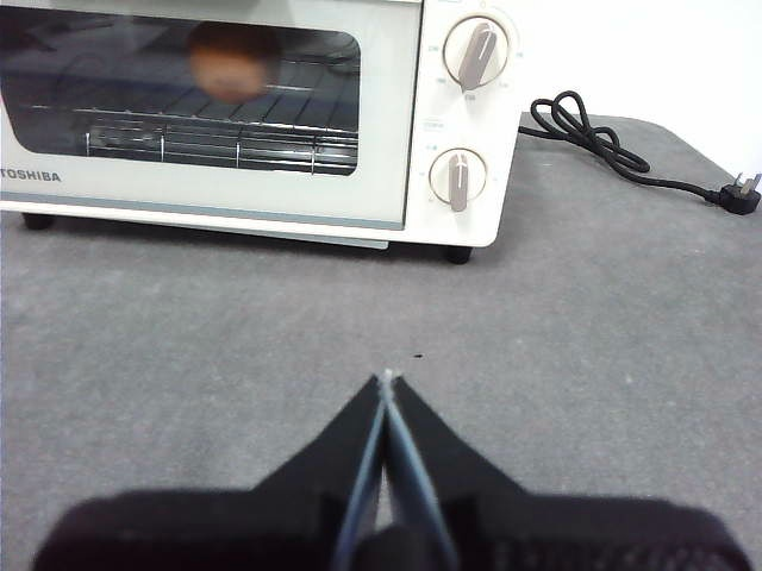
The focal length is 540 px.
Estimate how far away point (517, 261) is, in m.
0.422
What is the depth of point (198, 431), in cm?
26.2
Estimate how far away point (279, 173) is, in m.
0.357
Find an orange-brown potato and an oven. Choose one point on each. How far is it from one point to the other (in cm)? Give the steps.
Orange-brown potato: pixel (233, 56), depth ≈ 31.6 cm
Oven: pixel (353, 121), depth ≈ 33.5 cm
Offset across the image ≈ 7.6 cm
Depth offset = 33.5 − 31.6 = 1.9 cm
Distance = √(offset across the image² + depth offset²) = √(7.6² + 1.9²) = 7.8 cm
